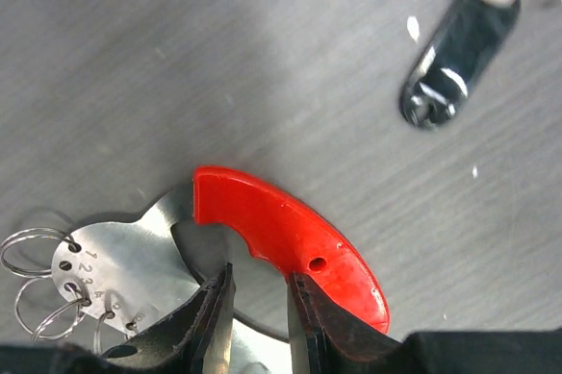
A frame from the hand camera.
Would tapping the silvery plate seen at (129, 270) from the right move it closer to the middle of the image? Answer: No
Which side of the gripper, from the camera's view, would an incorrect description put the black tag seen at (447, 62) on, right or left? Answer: Left
